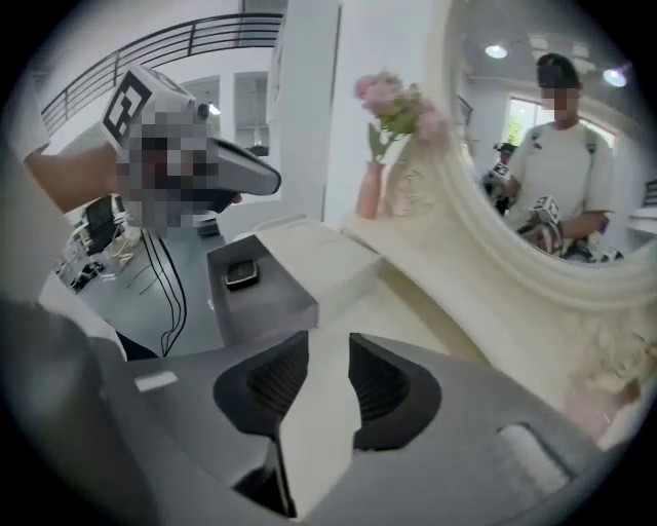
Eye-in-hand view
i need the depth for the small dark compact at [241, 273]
28.9 cm
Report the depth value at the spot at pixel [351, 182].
58.4 cm
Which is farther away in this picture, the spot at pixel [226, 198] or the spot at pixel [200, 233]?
The spot at pixel [200, 233]
